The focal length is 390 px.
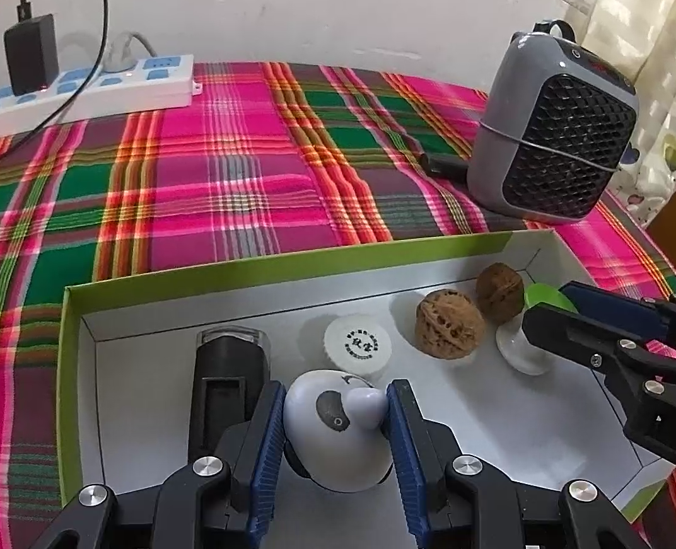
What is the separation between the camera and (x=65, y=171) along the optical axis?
20.5 centimetres

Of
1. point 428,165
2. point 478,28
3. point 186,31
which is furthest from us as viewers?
point 478,28

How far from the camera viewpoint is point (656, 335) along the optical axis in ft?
0.435

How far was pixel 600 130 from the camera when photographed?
0.658 ft

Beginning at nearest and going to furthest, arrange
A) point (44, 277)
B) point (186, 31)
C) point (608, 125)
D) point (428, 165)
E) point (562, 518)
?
point (562, 518) → point (44, 277) → point (608, 125) → point (428, 165) → point (186, 31)

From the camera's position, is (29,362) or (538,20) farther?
(538,20)

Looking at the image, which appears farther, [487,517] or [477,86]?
[477,86]

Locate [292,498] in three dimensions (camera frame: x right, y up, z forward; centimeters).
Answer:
(-1.5, -7.6, 11.6)

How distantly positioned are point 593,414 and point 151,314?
0.703 ft

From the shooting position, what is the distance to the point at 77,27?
1.035ft

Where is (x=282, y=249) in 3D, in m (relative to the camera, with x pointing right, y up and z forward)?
(-0.028, 0.012, 0.194)

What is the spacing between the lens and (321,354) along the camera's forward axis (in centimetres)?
15.6

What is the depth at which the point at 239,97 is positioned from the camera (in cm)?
31.1

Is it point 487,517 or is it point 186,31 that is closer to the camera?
point 487,517

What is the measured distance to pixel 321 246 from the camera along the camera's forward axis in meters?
0.201

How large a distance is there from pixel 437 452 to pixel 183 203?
183 mm

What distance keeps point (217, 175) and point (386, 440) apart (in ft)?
0.598

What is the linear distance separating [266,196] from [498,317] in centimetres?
14.4

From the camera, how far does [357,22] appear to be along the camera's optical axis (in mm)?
433

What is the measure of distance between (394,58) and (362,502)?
21.12 inches

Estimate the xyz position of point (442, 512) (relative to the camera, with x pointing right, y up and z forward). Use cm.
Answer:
(2.1, -4.8, 6.6)

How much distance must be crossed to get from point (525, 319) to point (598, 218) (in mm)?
248

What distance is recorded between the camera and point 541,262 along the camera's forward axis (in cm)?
20.9
